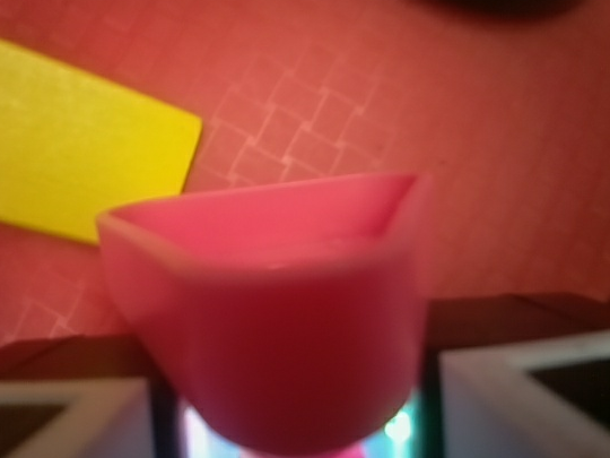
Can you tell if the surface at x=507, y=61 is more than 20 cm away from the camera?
nope
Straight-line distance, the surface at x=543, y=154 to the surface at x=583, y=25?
4.3 cm
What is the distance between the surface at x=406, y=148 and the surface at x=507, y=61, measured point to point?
3.8 cm
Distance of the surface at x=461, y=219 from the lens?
9.2 cm
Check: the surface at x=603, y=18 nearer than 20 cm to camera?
yep
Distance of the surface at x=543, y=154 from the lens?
9.6 cm
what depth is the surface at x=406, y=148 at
9.1 cm
